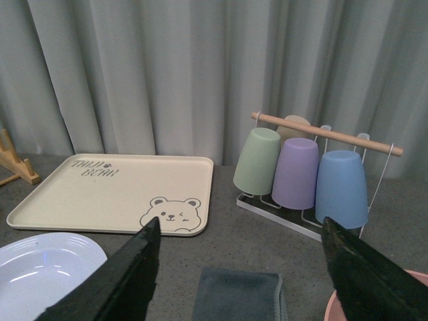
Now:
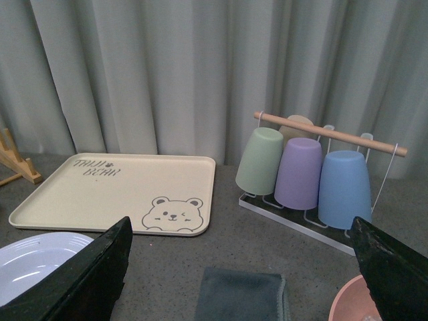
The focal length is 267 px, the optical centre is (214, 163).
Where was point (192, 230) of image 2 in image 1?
[190, 230]
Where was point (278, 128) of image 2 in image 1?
[275, 128]
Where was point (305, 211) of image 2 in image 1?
[302, 211]
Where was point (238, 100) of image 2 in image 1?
[236, 101]
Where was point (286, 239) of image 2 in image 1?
[283, 238]
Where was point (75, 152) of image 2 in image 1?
[73, 152]
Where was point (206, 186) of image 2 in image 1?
[204, 186]
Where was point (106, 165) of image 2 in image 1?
[104, 166]
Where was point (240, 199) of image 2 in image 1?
[238, 199]
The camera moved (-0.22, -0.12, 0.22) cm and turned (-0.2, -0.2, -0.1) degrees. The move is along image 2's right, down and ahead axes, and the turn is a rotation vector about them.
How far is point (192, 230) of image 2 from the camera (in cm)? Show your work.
Match in image 1: (190, 230)
Lens distortion: small
With the camera's turn undone = (190, 230) rotated by (0.2, 0.2, 0.1) degrees = (191, 229)
Shift in x = 191 - 192 = -1 px, too small to triangulate
Estimated depth ≈ 48.0 cm
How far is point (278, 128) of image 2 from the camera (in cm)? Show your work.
Match in image 1: (275, 128)
Lens distortion: small
With the camera's turn undone = (275, 128) rotated by (0.2, 0.2, 0.1) degrees = (276, 127)
Shift in x = 276 - 278 = -2 px, too small to triangulate
Estimated depth ≈ 53.6 cm
